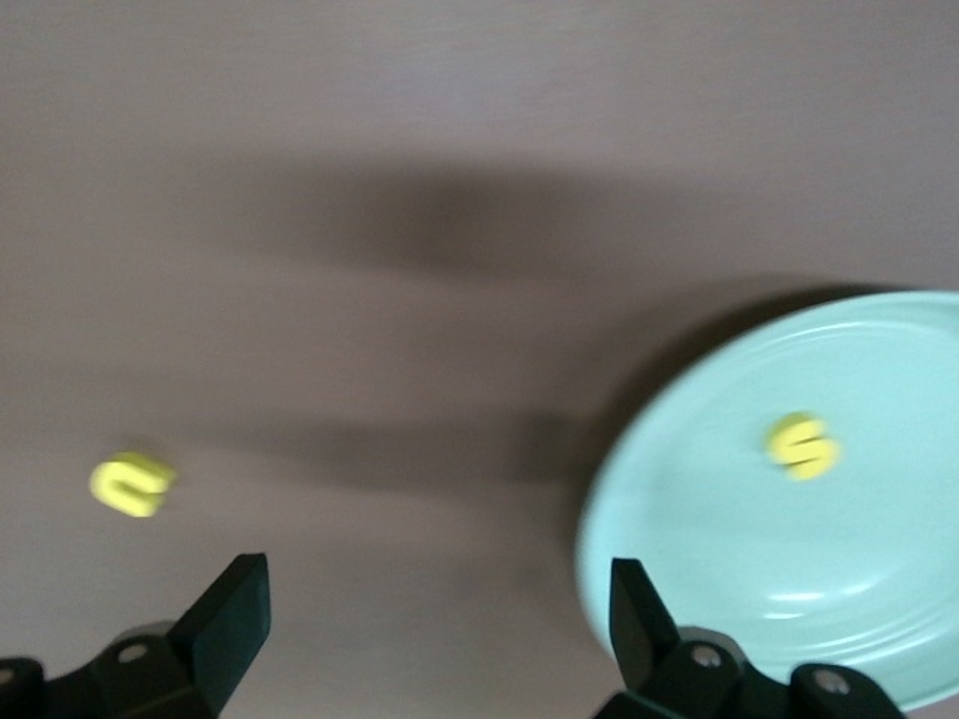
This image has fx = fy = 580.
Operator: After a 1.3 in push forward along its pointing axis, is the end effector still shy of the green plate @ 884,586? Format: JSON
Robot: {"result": true}
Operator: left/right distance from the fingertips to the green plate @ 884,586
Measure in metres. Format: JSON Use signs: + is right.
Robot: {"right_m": 0.185}
